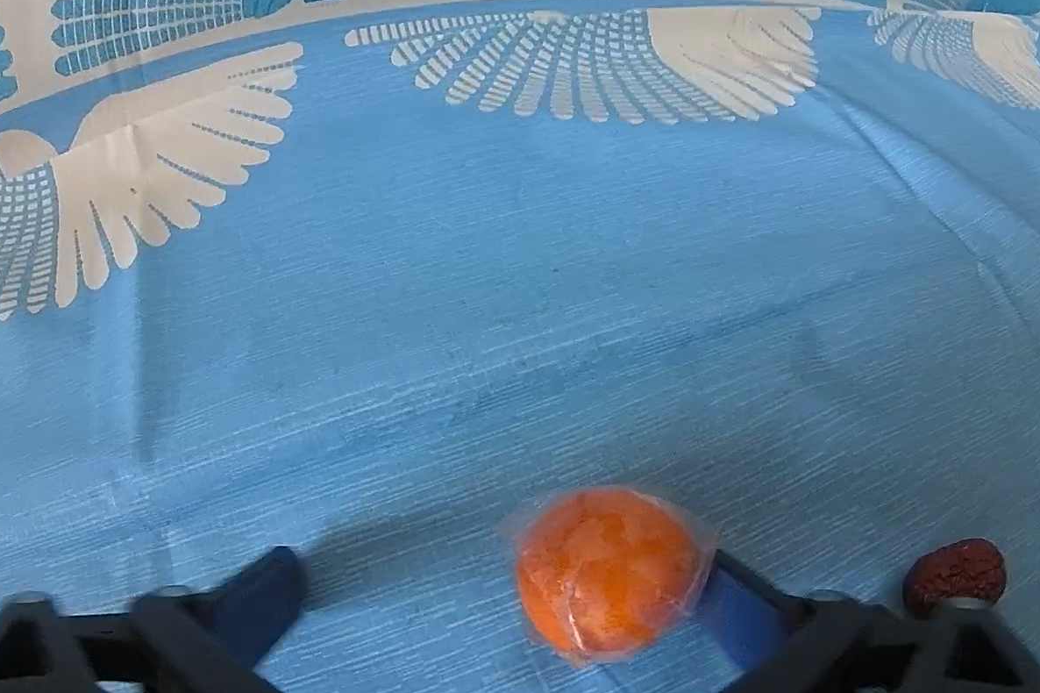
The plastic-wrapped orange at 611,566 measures 3.7 cm across.
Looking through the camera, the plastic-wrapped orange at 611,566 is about 12.1 cm away.
